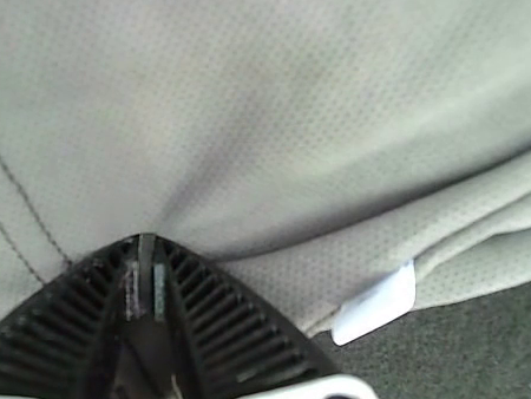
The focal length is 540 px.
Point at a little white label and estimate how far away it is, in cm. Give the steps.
Position in the image: (377, 302)
Edge pixels: (332, 337), (415, 281)
Apparent size = sqrt((415 - 332)^2 + (337 - 281)^2) = 100 px
Physical size: about 3.1 cm
Distance from the camera = focal length * physical size / apparent size = 540 * 3.1 / 100 = 16.7 cm
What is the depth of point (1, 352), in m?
0.106
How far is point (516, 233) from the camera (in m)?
0.170
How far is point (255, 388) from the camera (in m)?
0.102
